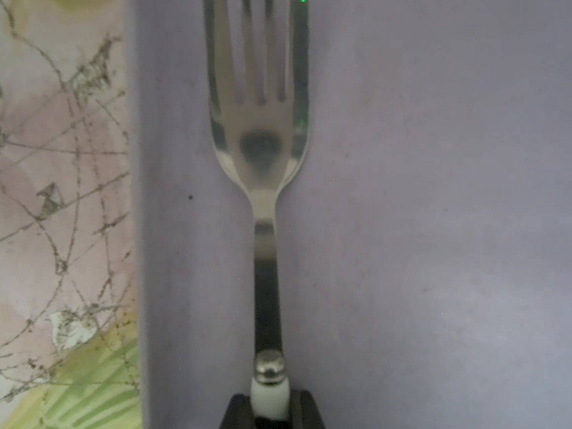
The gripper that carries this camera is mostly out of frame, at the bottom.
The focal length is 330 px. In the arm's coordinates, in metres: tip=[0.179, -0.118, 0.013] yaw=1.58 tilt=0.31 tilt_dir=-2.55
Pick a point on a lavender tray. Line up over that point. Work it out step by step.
Lavender tray: at (518, 244)
Where the gripper would land: (271, 413)
Offset right in the image ≈ 0.058 m
Offset up in the image ≈ 0.048 m
Image right, in the arm's axes = (cos(yaw), sin(yaw)) = (cos(1.58), sin(1.58)) = (-0.009, 1.000)
Image up, in the arm's axes = (-sin(yaw), cos(yaw)) = (-1.000, -0.009)
Move = offset right * image right + offset up * image up = 0.058 * (-0.009, 1.000) + 0.048 * (-1.000, -0.009) = (-0.049, 0.058) m
New position = tip + move = (0.179, -0.118) + (-0.049, 0.058) = (0.130, -0.060) m
Distance to move = sqrt((-0.049)^2 + 0.058^2) = 0.076 m
Already lined up (within 0.02 m)? 0.076 >= 0.02, so no
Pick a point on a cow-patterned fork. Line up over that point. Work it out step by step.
Cow-patterned fork: at (259, 143)
Where the gripper would land: (271, 413)
Offset right in the image ≈ -0.002 m
Offset up in the image ≈ 0.071 m
Image right, in the arm's axes = (cos(yaw), sin(yaw)) = (cos(1.58), sin(1.58)) = (-0.009, 1.000)
Image up, in the arm's axes = (-sin(yaw), cos(yaw)) = (-1.000, -0.009)
Move = offset right * image right + offset up * image up = -0.002 * (-0.009, 1.000) + 0.071 * (-1.000, -0.009) = (-0.071, -0.003) m
New position = tip + move = (0.179, -0.118) + (-0.071, -0.003) = (0.108, -0.121) m
Distance to move = sqrt((-0.071)^2 + (-0.003)^2) = 0.071 m
Already lined up (within 0.02 m)? 0.071 >= 0.02, so no
